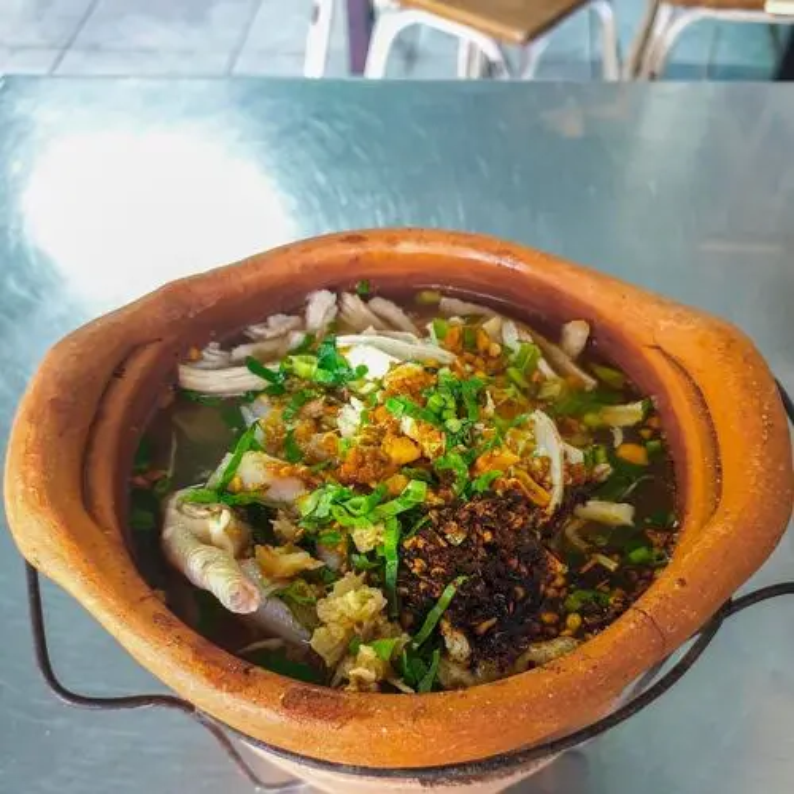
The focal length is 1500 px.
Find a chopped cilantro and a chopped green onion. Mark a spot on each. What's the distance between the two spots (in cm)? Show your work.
Chopped cilantro: at (437, 612), depth ~ 39.2 cm
Chopped green onion: at (391, 561), depth ~ 39.6 cm
Difference in the image plane ~ 1.8 cm
Depth difference = 39.6 - 39.2 = 0.4 cm
Total distance = sqrt(difference in the image plane**2 + depth difference**2) = sqrt(1.8**2 + 0.4**2) = 1.8 cm
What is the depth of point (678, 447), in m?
0.43
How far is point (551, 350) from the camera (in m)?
0.46
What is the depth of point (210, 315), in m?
0.46
